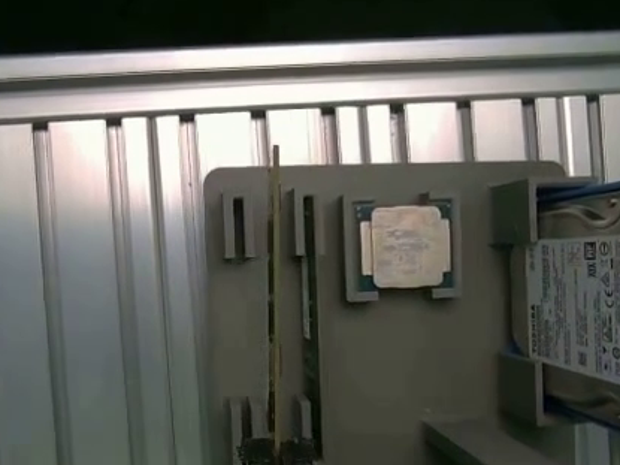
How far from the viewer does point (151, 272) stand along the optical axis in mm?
316

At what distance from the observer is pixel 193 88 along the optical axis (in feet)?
1.071

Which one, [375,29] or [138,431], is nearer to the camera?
[138,431]

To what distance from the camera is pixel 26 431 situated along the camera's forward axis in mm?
297

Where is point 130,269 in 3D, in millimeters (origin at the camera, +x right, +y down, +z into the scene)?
(-98, 20, 314)

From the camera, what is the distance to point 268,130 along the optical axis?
333mm

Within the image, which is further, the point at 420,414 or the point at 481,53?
the point at 481,53

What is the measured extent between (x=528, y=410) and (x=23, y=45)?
3.644ft

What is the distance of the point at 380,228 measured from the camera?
0.318 metres

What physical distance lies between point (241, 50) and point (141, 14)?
0.905 m

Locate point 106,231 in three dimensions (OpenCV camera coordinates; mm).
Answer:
(-111, -1, 312)

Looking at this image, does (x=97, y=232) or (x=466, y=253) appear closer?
(x=97, y=232)

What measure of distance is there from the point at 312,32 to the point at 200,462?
1.023 metres

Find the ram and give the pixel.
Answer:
(277, 313)

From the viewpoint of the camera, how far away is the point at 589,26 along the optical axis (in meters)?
1.326

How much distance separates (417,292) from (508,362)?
61 millimetres

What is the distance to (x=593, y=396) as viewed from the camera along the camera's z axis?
0.891 ft

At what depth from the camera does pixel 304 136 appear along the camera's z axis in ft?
1.100
